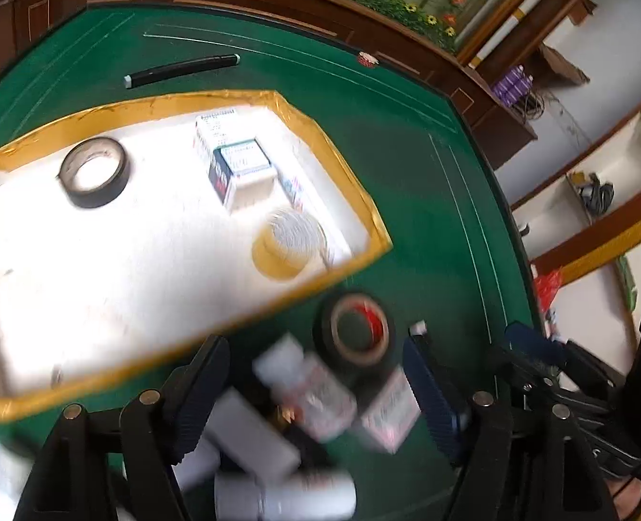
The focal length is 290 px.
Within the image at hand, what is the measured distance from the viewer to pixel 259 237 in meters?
0.182

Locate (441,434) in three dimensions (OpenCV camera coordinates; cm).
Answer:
(3.6, 5.2, 7.1)

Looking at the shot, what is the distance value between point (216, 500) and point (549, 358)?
0.790 ft

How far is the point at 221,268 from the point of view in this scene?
0.616 ft

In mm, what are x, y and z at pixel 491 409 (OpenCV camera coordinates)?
(48, 42, 65)

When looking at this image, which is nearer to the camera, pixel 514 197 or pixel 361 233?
pixel 361 233

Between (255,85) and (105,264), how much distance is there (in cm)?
25.9

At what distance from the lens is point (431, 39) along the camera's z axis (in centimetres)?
95.1

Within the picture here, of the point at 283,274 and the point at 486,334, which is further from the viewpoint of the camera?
the point at 486,334

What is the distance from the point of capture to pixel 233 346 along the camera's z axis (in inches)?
6.79

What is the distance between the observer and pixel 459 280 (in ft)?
0.965

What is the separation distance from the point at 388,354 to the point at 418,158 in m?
0.277

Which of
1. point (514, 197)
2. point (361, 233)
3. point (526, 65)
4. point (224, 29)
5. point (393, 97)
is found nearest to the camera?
point (361, 233)

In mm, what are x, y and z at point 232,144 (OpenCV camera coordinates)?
(-63, -84, 192)

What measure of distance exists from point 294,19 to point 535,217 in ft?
4.675

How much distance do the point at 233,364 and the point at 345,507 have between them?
114 mm

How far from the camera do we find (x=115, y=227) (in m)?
0.166

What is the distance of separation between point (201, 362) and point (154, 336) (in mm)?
88

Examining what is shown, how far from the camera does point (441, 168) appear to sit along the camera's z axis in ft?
1.251

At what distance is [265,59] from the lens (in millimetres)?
332

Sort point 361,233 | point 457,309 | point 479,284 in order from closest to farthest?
point 361,233 < point 457,309 < point 479,284

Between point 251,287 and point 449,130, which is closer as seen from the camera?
point 251,287

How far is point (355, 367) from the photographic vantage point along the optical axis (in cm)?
18.7
